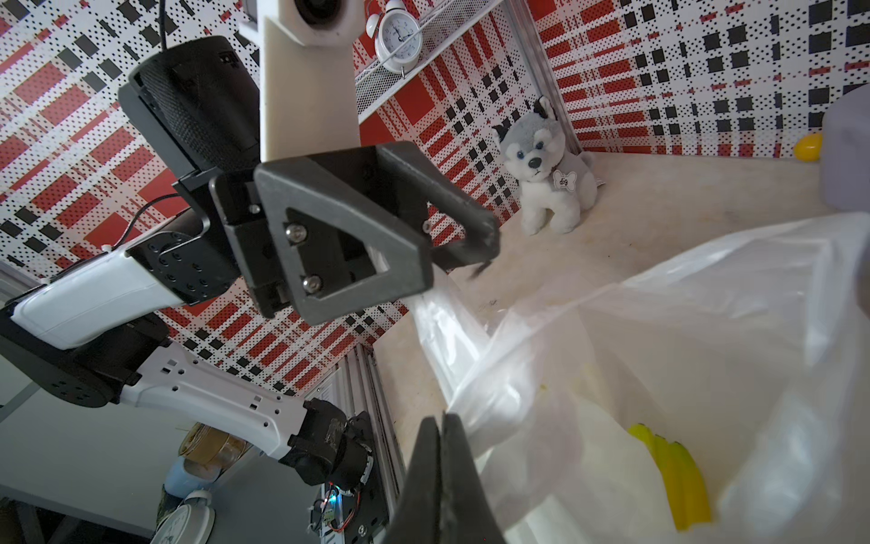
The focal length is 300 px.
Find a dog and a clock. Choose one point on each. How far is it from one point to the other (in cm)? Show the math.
Dog: pixel (545, 159), depth: about 53.8 cm
Clock: pixel (399, 33), depth: about 52.5 cm
Difference across the image: about 32.5 cm
Depth difference = 53.8 - 52.5 = 1.3 cm
Straight-line distance = sqrt(difference across the image^2 + depth difference^2) = sqrt(32.5^2 + 1.3^2) = 32.5 cm
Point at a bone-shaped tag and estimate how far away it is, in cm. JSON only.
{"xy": [564, 181], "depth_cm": 57.1}
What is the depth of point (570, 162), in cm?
58.7
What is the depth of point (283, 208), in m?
0.121
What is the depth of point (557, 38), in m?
0.649
